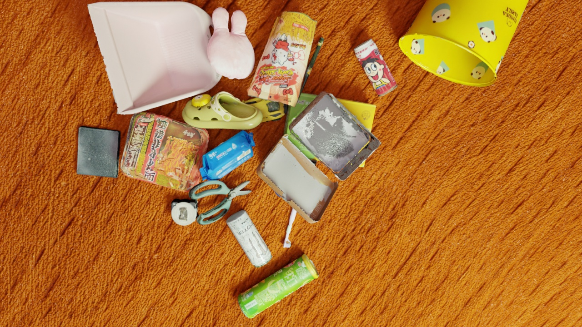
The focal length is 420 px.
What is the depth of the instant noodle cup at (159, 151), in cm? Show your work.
Edge pixels: (125, 141), (201, 161)
True size ≈ 18.9 cm
Apparent size = √((201 − 125)² + (161 − 141)²) = 79 px
Depth = focal length × true size / apparent size = 420 × 18.9 / 79 = 100.5 cm
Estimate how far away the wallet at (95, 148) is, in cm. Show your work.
Edge pixels: (98, 128), (98, 176)
True size ≈ 11.7 cm
Apparent size = 176 − 128 = 48 px
Depth = focal length × true size / apparent size = 420 × 11.7 / 48 = 102.4 cm
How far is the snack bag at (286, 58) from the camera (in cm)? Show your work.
Edge pixels: (295, 11), (271, 100)
True size ≈ 21.3 cm
Apparent size = √((295 − 271)² + (100 − 11)²) = 92 px
Depth = focal length × true size / apparent size = 420 × 21.3 / 92 = 97.2 cm
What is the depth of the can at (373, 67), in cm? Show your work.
Edge pixels: (362, 43), (389, 92)
True size ≈ 13.8 cm
Apparent size = √((389 − 362)² + (92 − 43)²) = 56 px
Depth = focal length × true size / apparent size = 420 × 13.8 / 56 = 103.5 cm
